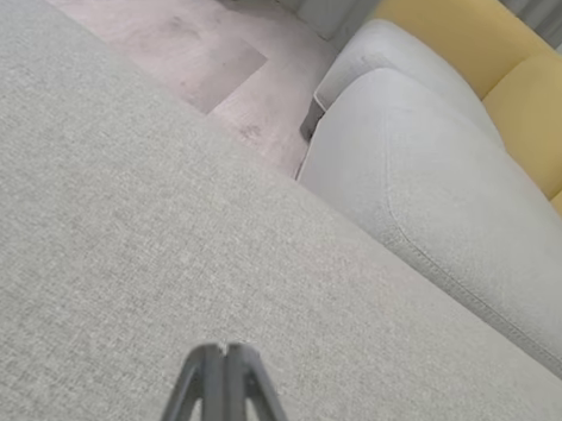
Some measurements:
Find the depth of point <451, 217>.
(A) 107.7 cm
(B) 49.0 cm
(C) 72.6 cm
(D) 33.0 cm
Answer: (C) 72.6 cm
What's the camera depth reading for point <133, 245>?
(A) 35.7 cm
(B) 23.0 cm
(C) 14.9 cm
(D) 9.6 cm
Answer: (B) 23.0 cm
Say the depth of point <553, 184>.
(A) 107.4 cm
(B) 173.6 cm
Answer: (B) 173.6 cm
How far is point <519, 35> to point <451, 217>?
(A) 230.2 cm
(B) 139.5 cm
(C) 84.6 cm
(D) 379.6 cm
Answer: (A) 230.2 cm
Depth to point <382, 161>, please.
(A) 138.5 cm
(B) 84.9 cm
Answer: (B) 84.9 cm
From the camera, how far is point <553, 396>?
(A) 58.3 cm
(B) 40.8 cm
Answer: (B) 40.8 cm
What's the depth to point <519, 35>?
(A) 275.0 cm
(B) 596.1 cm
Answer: (A) 275.0 cm
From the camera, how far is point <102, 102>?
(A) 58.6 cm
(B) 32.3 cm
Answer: (B) 32.3 cm
